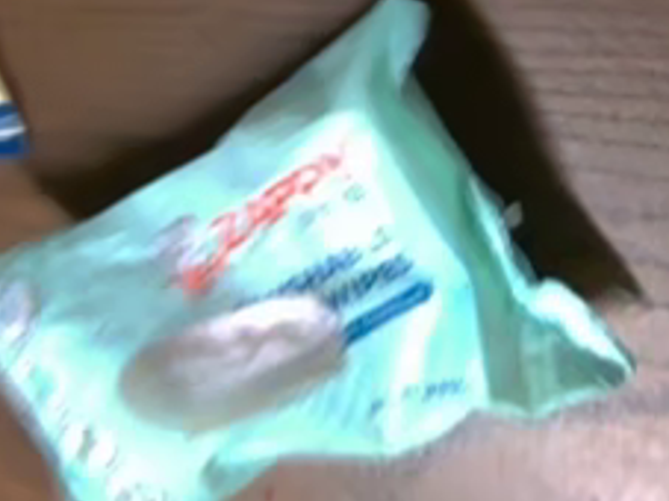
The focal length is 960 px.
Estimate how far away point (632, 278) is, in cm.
18.5
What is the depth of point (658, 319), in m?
0.186
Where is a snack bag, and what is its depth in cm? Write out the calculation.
Location: (290, 310)
Opposite edges: (52, 457), (491, 198)
Size in pixels = √((491 - 52)² + (457 - 198)²) = 510 px
Real size ≈ 9.4 cm
Distance = focal length × real size / size in pixels = 960 × 9.4 / 510 = 17.7 cm
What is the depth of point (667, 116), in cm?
17.2
